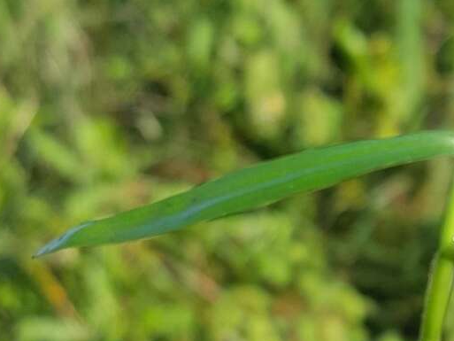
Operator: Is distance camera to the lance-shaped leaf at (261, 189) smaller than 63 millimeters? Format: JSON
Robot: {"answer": false}
